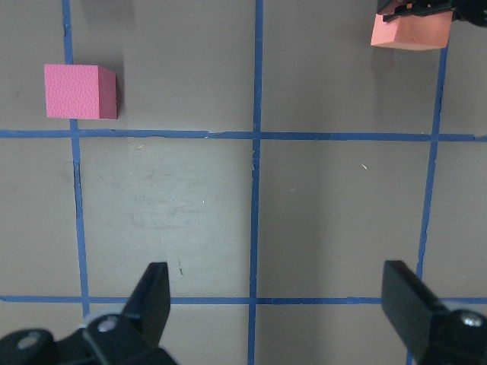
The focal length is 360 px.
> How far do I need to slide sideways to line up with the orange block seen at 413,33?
right by 6.4 in
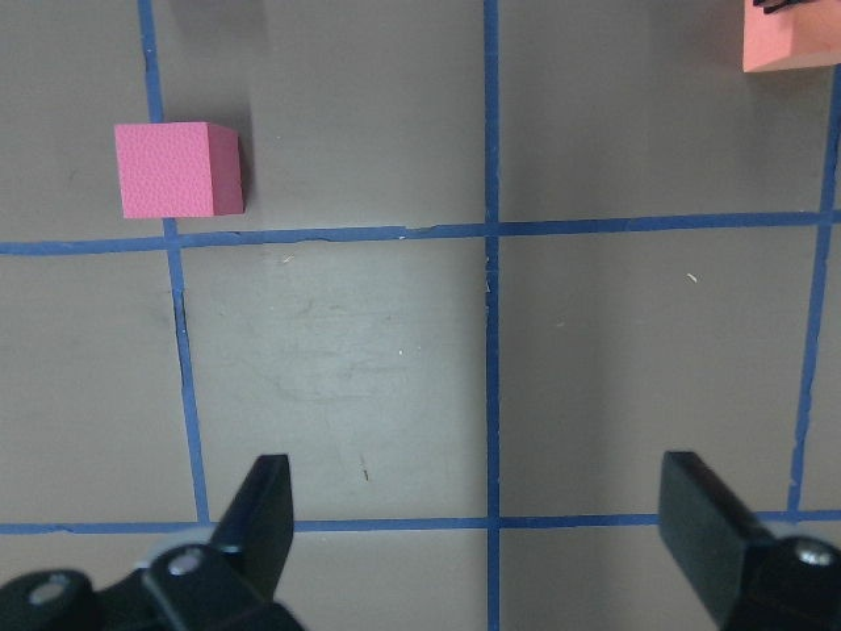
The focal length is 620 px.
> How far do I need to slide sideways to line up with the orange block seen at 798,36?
right by 7.9 in
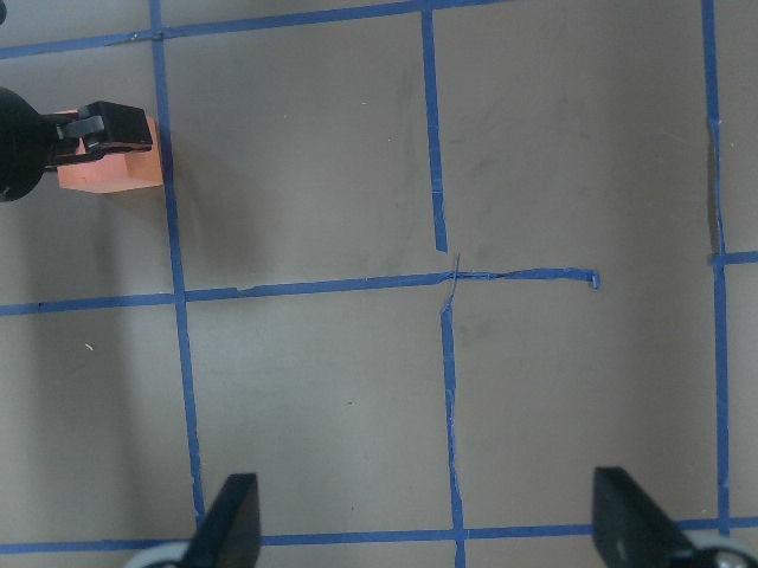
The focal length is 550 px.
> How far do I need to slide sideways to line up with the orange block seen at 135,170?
left by 8.7 in
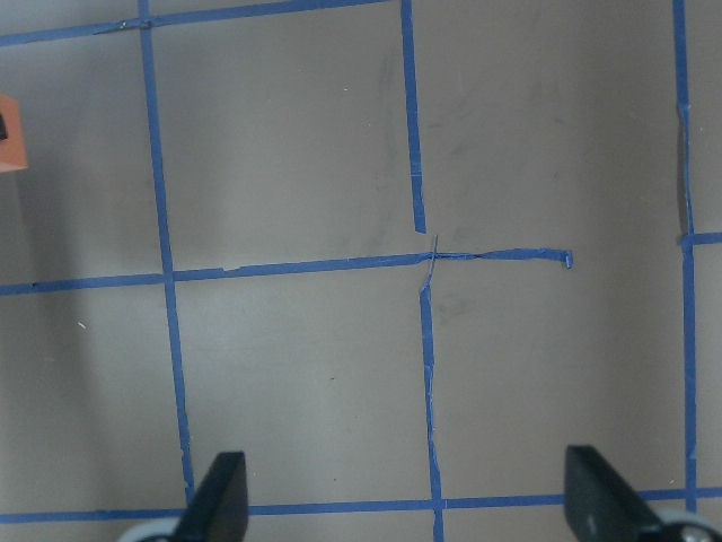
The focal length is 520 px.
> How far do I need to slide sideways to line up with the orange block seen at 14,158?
left by 10.5 in
